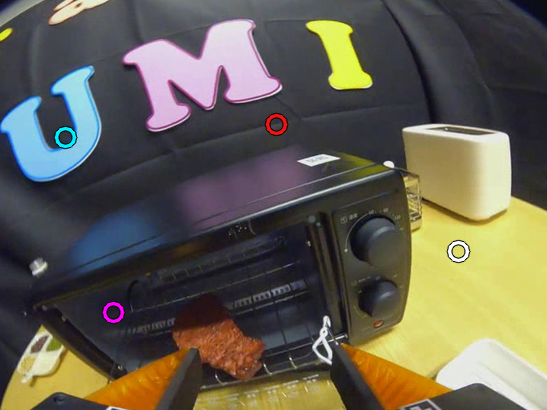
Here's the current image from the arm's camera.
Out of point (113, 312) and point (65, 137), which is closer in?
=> point (113, 312)
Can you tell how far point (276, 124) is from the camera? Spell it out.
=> sixty-eight centimetres
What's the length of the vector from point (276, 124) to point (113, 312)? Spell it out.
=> sixty-one centimetres
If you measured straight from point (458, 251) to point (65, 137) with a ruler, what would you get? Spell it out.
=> eighty-nine centimetres
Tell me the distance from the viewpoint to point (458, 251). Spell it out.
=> thirty-two centimetres
